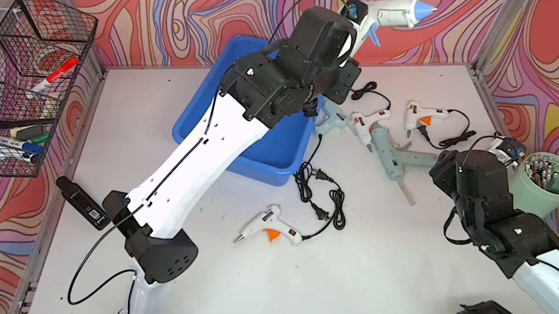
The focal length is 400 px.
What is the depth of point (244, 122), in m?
0.45
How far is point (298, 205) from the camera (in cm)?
93.9
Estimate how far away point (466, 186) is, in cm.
59.8
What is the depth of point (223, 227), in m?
0.91
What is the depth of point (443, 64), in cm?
127.3
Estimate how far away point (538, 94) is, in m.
1.00
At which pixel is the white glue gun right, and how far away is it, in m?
(444, 125), 1.090 m
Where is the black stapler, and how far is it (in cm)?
(71, 190), 93.7 cm
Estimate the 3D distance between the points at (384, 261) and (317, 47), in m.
0.60
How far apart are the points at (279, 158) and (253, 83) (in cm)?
43.9
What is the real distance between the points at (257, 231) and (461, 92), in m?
0.73
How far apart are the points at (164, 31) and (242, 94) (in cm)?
77.5
